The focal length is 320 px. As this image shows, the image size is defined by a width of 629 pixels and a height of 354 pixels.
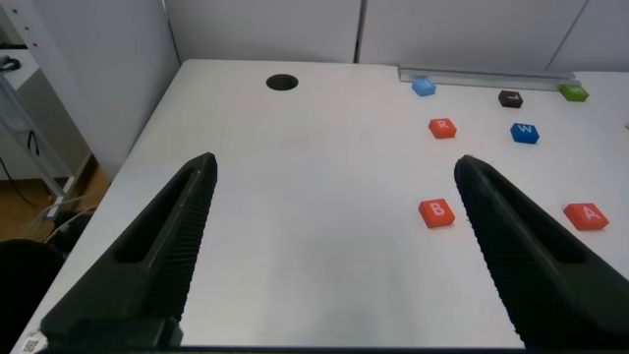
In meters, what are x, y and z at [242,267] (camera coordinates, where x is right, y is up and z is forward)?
(-0.068, -0.095, 0.328)

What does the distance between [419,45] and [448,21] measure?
63 millimetres

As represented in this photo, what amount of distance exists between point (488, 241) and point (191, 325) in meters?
0.275

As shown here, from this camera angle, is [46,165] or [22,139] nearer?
[22,139]

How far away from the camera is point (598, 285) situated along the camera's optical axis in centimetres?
6.5

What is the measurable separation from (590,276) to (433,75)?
58.8cm

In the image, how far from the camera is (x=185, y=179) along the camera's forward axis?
0.101 metres

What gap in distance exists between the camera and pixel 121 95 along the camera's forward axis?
0.435 m

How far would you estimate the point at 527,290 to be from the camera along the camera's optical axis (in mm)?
77

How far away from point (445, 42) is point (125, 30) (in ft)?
1.804

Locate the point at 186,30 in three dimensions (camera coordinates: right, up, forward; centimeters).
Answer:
(-24.4, 28.9, 62.9)

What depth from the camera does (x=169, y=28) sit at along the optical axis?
626mm

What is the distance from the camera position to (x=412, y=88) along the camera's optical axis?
578 mm

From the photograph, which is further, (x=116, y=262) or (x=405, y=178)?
(x=405, y=178)

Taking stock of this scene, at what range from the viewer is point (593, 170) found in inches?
17.53

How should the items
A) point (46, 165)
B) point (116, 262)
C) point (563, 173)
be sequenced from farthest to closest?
point (46, 165) > point (563, 173) > point (116, 262)

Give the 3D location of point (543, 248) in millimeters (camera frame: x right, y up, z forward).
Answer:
(56, -17, 75)

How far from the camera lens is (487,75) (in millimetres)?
592

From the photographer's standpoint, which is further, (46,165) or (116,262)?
(46,165)

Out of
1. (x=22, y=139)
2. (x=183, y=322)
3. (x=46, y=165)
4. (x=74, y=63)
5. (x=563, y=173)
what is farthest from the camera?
(x=46, y=165)

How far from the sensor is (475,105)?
1.806ft

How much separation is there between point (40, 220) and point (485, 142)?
1491 millimetres

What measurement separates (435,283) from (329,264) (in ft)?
0.359
